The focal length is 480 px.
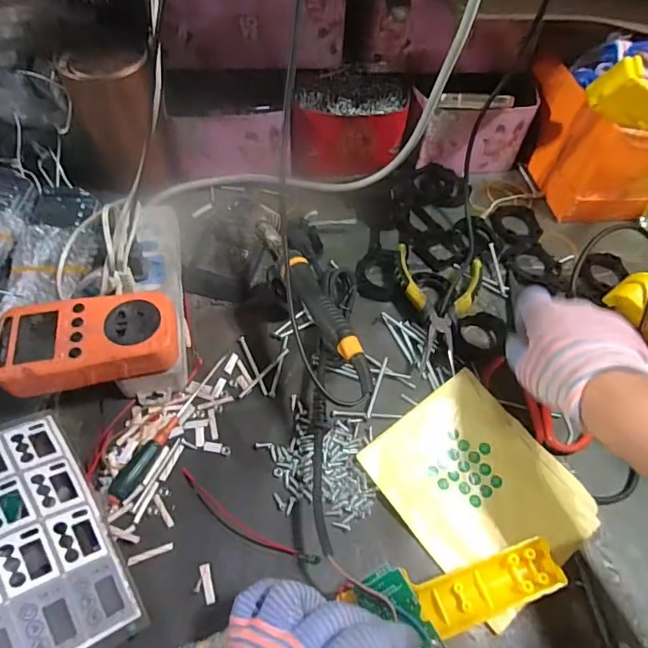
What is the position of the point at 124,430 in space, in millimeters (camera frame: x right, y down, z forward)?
(-162, 87, 388)

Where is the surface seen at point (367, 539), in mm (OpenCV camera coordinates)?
(32, 161, 355)

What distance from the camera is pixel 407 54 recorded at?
1.795ft

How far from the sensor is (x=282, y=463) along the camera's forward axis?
1.251ft

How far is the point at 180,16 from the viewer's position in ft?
1.647

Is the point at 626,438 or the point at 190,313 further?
the point at 190,313

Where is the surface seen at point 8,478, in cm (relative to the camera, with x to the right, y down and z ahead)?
(-22.4, 11.0, 33.7)

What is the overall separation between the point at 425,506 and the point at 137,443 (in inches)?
9.14

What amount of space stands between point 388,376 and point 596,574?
21.5cm

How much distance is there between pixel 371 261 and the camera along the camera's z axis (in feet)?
1.646

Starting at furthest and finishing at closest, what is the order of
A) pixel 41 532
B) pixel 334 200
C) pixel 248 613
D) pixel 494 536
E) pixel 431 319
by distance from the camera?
pixel 334 200, pixel 431 319, pixel 494 536, pixel 41 532, pixel 248 613

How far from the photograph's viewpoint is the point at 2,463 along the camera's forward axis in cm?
34.5

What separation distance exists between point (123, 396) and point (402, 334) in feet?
0.845

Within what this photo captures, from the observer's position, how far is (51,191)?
50.0 cm

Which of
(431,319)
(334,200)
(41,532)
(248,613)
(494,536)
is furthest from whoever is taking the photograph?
(334,200)

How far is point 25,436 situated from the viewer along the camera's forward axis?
0.366 metres

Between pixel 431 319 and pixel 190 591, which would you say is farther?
pixel 431 319

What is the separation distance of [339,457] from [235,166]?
1.118 ft

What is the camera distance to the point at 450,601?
322mm

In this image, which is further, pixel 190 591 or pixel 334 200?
pixel 334 200

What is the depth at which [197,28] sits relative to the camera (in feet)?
1.688

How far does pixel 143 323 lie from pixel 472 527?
11.67 inches

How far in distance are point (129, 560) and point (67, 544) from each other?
4.3cm
